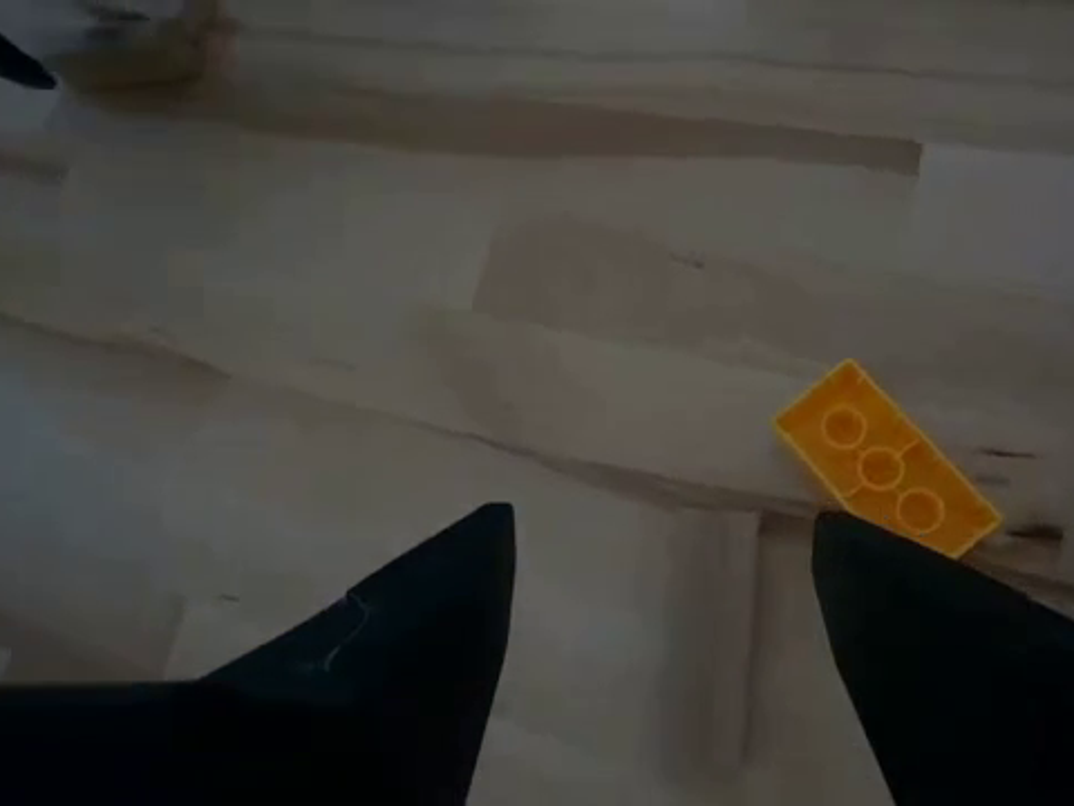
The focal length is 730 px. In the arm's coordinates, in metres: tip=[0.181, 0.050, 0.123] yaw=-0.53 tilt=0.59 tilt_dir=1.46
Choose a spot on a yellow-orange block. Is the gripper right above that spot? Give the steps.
Yellow-orange block: at (882, 469)
Where the gripper would land: (747, 534)
Error right in the picture ≈ 0.042 m
Error up in the picture ≈ 0.019 m
Picture right, in the arm's axes = (cos(yaw), sin(yaw)) = (cos(-0.53), sin(-0.53)) = (0.863, -0.506)
Picture up, in the arm's axes = (-sin(yaw), cos(yaw)) = (0.506, 0.863)
Move = error right · picture right + error up · picture up = 0.042 · (0.863, -0.506) + 0.019 · (0.506, 0.863) = (0.046, -0.005) m
Target = tip + move = (0.181, 0.050) + (0.046, -0.005) = (0.227, 0.045) m
Length of the move = √(0.046² + (-0.005)²) = 0.046 m
Lined up (within 0.02 m)? 0.046 ≥ 0.02, so no
